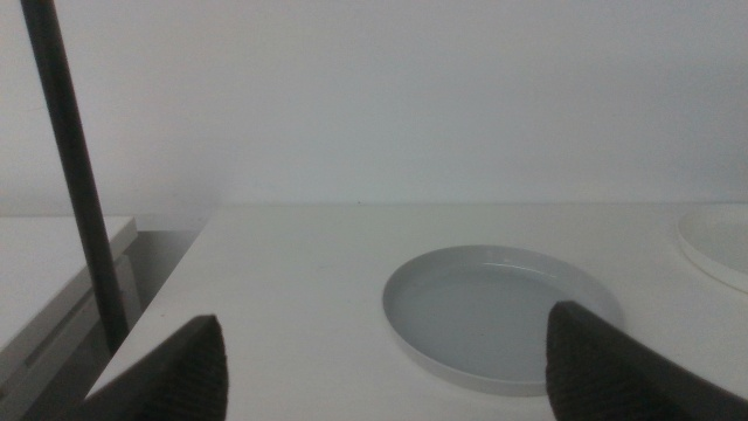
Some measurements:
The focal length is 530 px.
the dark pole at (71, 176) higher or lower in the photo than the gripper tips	higher
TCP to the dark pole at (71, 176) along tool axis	276 mm
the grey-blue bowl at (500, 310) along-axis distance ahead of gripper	268 mm
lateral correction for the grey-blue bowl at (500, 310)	right
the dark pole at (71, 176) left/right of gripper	left
